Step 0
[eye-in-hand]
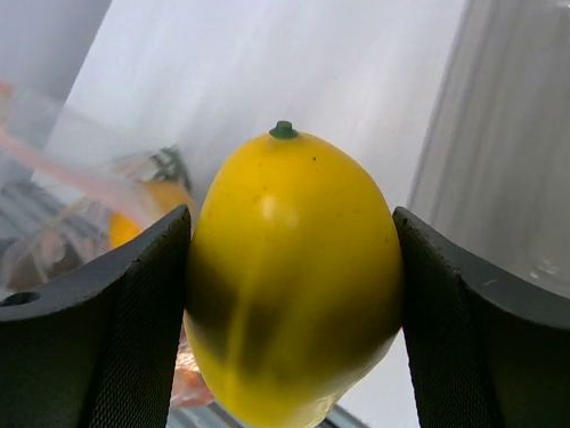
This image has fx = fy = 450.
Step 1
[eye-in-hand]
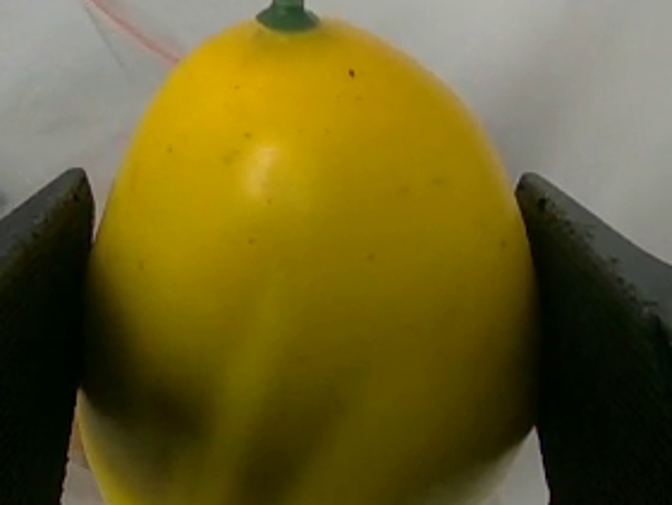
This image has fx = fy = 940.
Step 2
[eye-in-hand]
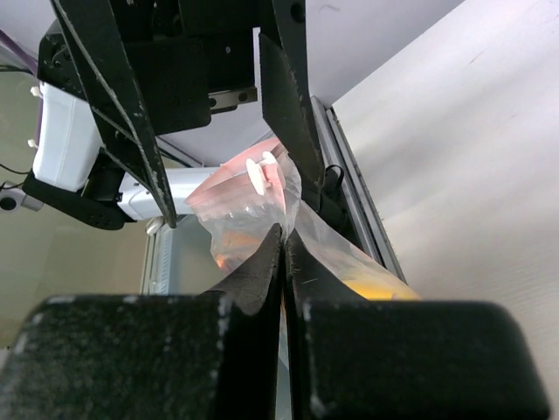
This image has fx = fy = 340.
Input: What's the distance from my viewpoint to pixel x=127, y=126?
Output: Close to 0.149 metres.
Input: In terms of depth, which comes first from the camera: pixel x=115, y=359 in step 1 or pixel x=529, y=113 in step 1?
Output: Should be pixel x=115, y=359 in step 1.
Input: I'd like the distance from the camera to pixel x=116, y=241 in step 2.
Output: About 1.067 metres.
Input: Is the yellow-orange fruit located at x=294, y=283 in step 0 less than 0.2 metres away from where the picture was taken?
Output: yep
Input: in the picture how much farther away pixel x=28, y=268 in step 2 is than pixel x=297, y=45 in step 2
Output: Around 0.870 metres deeper.
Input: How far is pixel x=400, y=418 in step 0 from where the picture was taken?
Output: I'd say 0.344 metres.
